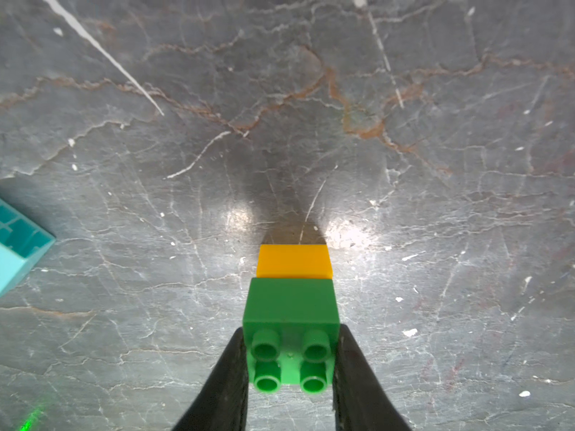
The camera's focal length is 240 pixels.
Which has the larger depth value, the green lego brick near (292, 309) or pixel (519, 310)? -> Pixel (519, 310) is the more distant one.
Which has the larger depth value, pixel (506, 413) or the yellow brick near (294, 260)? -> Pixel (506, 413) is the more distant one.
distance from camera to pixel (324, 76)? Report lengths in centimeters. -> 8 cm or so.
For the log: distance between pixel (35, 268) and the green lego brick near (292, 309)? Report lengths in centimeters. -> I get 13 cm.
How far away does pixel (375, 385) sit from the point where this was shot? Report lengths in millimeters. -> That's 66 mm.
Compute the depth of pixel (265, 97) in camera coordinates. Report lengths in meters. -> I'd estimate 0.09 m.
